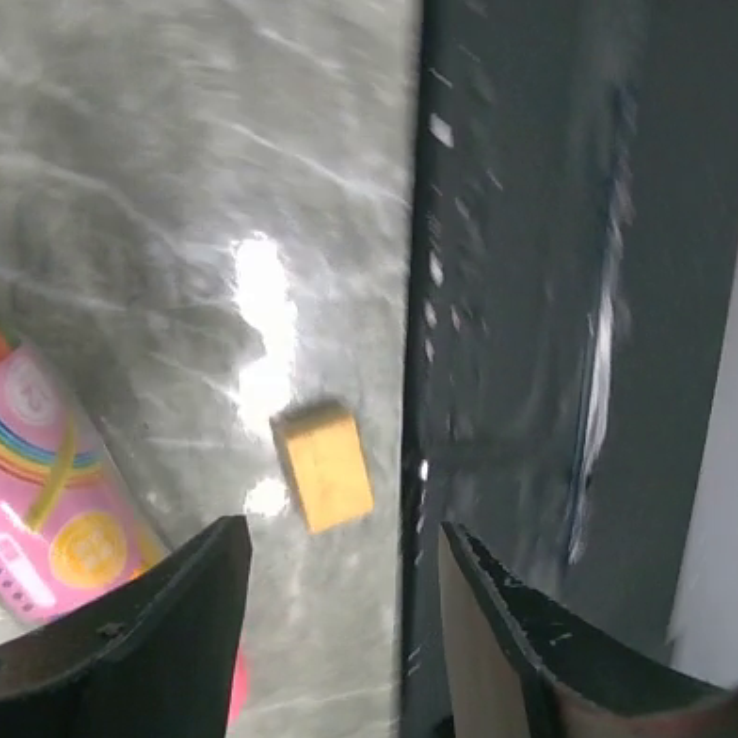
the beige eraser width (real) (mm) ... 22
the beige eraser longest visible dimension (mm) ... 34
